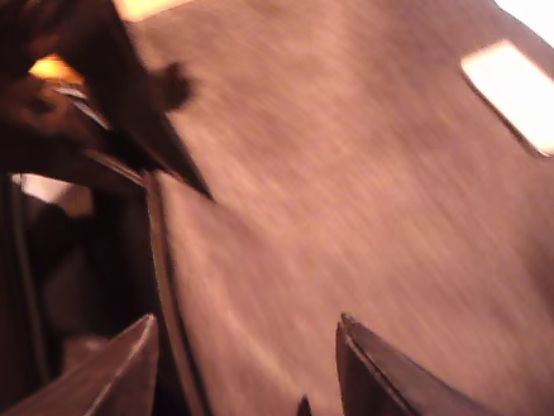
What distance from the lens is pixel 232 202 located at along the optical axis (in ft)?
0.673

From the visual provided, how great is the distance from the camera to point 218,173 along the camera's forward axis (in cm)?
21.0

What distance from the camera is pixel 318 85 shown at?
0.232 metres

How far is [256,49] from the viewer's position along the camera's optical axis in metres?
0.230

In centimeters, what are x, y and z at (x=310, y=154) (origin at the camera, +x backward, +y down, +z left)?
(-22.3, -2.1, -1.3)

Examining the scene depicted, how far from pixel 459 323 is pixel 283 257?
6.3cm

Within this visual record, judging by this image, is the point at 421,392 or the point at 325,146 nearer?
the point at 421,392

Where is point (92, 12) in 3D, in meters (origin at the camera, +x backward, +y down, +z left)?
(-0.158, -0.055, 0.052)

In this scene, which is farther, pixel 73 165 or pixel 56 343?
pixel 56 343

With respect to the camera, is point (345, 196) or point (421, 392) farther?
point (345, 196)

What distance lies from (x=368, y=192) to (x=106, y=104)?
10.1 cm

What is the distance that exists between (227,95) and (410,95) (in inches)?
2.95

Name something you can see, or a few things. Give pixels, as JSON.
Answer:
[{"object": "pale tag", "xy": [529, 96]}]

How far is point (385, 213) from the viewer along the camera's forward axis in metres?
0.214

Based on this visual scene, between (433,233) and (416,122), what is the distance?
0.048 m

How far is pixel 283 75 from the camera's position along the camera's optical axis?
0.755 ft

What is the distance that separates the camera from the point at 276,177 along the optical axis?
0.218m

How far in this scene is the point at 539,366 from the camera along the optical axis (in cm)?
20.3
